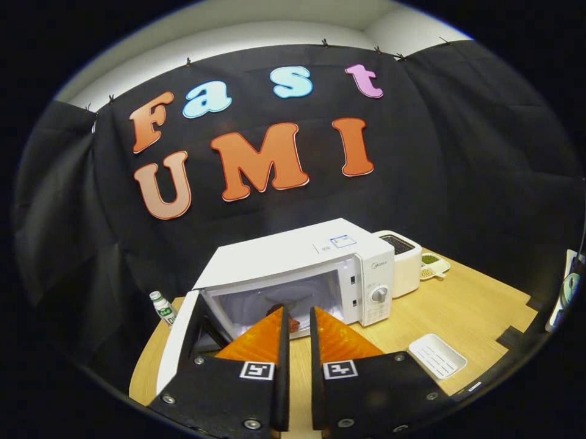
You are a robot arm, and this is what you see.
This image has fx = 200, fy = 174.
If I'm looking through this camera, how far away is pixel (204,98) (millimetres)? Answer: 652mm
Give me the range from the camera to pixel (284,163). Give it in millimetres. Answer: 757mm
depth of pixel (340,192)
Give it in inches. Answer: 32.1in
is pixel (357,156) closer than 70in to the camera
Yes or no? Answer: yes
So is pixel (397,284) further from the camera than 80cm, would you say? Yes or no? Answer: no
